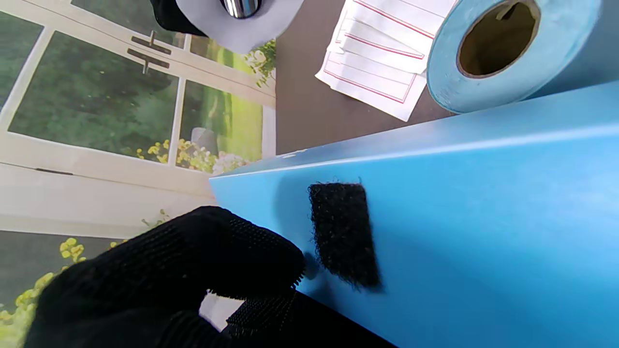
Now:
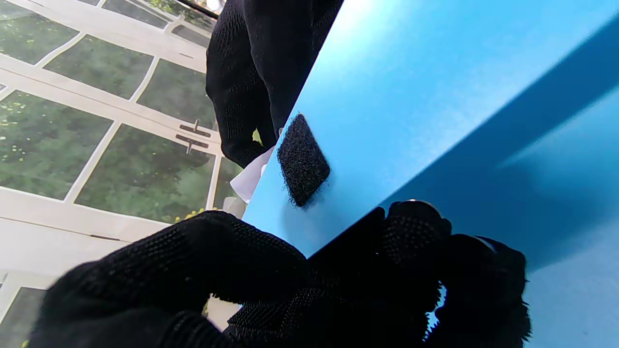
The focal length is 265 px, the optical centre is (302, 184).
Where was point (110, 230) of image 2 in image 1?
[60, 163]
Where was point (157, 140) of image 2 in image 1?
[104, 55]
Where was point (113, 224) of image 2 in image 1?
[62, 157]
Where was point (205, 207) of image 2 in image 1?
[170, 139]
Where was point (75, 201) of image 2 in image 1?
[9, 128]
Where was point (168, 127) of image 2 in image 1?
[116, 38]
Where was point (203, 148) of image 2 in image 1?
[163, 68]
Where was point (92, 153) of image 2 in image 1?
[21, 69]
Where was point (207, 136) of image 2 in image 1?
[166, 53]
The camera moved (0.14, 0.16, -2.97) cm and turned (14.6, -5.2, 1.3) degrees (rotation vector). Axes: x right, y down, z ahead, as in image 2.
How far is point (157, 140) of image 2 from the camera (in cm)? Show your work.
Same point in image 1: (104, 55)
Lens distortion: small
Without the rotation = (104, 55) rotated by (-14.6, 5.2, -1.3) degrees = (151, 139)
Disparity in x = 151 - 157 = -6 px, too small to triangulate
Estimated depth ≈ 56.0 cm
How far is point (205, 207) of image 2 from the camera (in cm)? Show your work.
Same point in image 1: (170, 139)
Lens distortion: small
Without the rotation = (170, 139) rotated by (-14.6, 5.2, -1.3) degrees = (200, 210)
Disparity in x = 200 - 205 = -5 px, too small to triangulate
Estimated depth ≈ 52.7 cm
